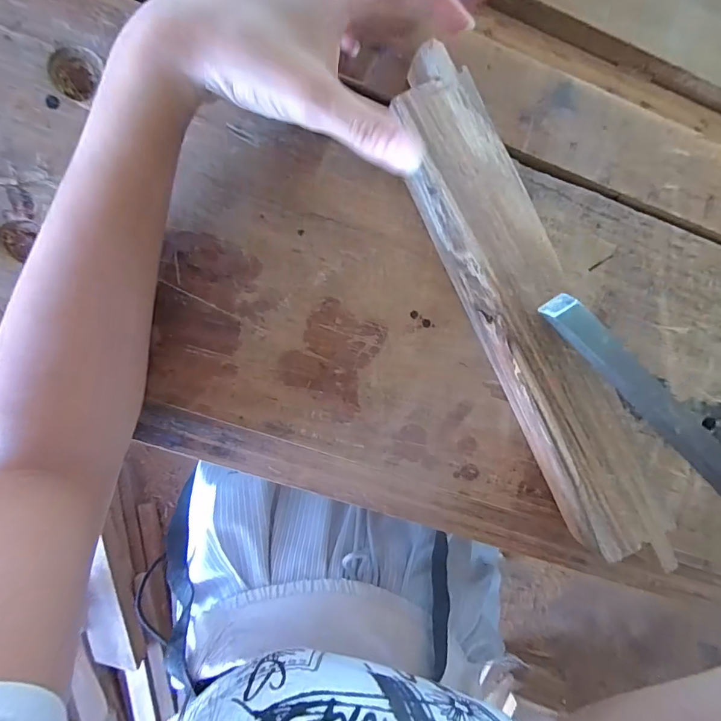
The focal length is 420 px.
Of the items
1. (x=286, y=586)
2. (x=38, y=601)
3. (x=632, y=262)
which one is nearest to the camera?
(x=38, y=601)

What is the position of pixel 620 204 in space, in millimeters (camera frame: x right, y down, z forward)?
(163, -97, 263)

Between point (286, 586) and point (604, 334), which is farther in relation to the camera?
point (286, 586)

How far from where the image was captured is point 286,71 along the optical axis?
166 millimetres

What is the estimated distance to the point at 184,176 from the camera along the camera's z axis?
0.231 meters

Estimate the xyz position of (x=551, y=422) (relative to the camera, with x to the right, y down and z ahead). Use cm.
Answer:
(10.5, 3.4, 23.0)

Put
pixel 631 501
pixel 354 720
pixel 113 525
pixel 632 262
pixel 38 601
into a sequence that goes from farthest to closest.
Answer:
pixel 113 525, pixel 632 262, pixel 631 501, pixel 354 720, pixel 38 601

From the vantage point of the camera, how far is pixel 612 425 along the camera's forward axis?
0.234 m

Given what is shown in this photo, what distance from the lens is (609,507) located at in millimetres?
236

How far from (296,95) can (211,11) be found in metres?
0.039

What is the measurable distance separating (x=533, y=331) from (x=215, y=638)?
0.338 m

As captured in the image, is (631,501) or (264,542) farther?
(264,542)

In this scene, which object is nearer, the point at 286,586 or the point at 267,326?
the point at 267,326

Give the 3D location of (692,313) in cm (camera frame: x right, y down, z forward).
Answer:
(21.5, -3.1, 27.3)

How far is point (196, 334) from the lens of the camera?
242mm

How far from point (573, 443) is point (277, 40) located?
0.236 metres

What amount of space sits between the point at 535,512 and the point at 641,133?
0.247m

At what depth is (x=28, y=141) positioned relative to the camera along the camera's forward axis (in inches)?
8.89

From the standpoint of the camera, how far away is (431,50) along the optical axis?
214 millimetres

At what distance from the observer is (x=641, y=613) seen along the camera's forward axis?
121.7 centimetres

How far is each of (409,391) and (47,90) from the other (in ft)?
0.846

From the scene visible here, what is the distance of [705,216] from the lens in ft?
0.876

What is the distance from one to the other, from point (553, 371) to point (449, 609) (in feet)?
0.888
